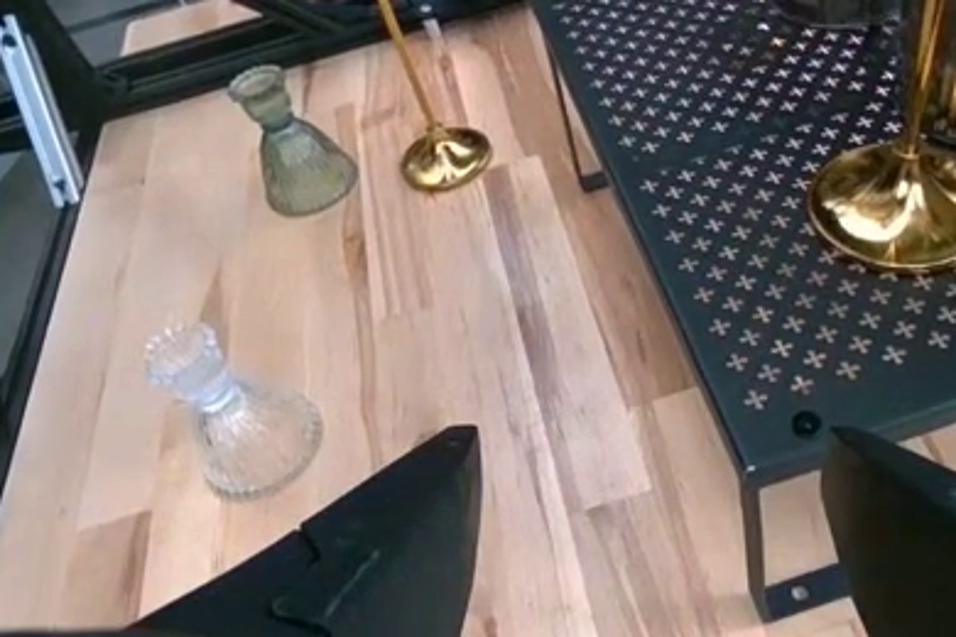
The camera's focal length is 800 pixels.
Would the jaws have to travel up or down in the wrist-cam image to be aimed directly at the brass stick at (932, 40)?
up
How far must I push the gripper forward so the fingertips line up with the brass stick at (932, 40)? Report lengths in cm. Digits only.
16.9
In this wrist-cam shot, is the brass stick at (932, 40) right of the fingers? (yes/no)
Yes.
